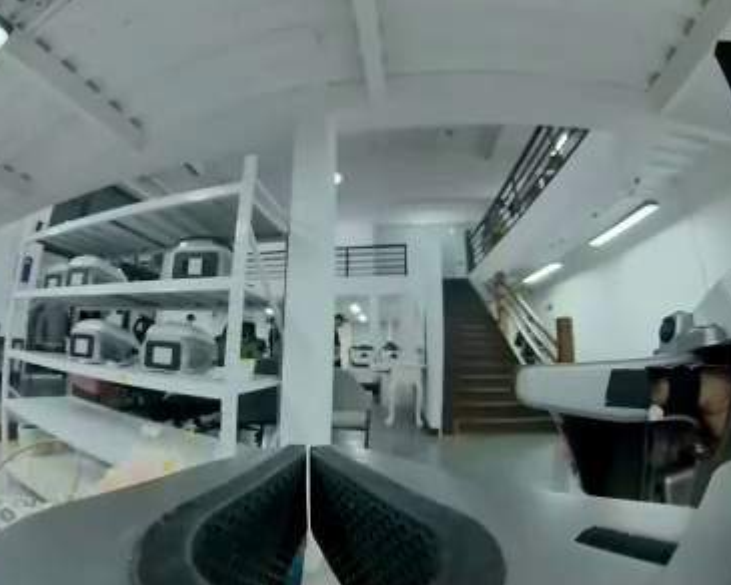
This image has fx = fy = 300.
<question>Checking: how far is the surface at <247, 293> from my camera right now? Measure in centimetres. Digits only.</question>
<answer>131</answer>
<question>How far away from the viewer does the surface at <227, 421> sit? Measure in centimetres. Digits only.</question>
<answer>98</answer>
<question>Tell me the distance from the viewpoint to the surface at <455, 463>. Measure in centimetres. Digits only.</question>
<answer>240</answer>
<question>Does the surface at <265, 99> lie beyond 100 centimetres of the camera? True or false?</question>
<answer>true</answer>
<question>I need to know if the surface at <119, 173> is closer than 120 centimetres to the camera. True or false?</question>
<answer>false</answer>
